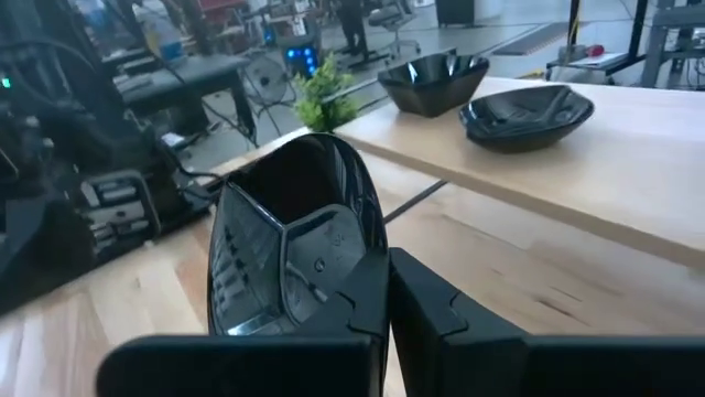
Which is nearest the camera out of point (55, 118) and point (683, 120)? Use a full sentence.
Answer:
Point (55, 118) and point (683, 120) differ in depth, and the closer of them is point (683, 120).
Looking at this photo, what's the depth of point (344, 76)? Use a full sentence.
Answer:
The estimated depth of point (344, 76) from the camera is 60.5 centimeters.
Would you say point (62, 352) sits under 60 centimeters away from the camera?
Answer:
Yes.
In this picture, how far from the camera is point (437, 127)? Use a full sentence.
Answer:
The camera sees point (437, 127) at a depth of 33.5 centimeters.
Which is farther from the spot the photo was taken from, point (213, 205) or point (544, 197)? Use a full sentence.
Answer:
Depth comparison of point (213, 205) and point (544, 197): the farther is point (213, 205).
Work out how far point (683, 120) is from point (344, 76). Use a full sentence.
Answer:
The segment joining point (683, 120) and point (344, 76) has a length of 45.5 centimeters.
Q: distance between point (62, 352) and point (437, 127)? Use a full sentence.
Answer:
The real-world distance between point (62, 352) and point (437, 127) is approximately 45.7 centimeters.
